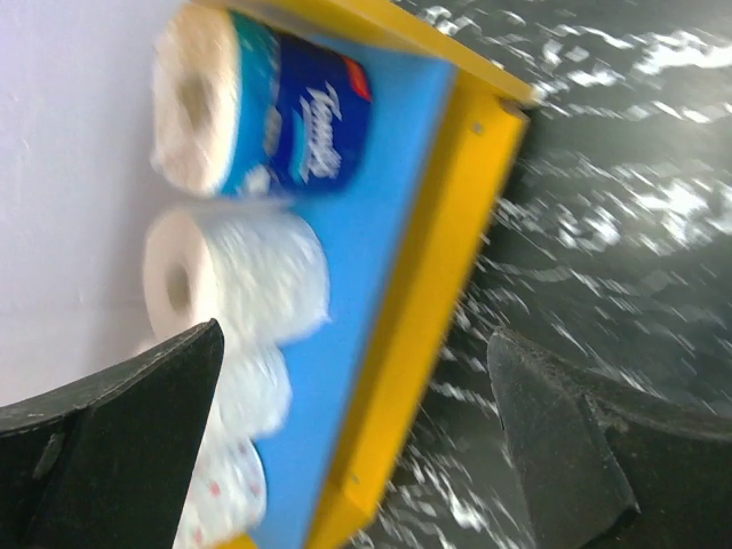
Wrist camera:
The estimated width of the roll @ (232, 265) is ten centimetres.
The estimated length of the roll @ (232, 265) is fourteen centimetres.
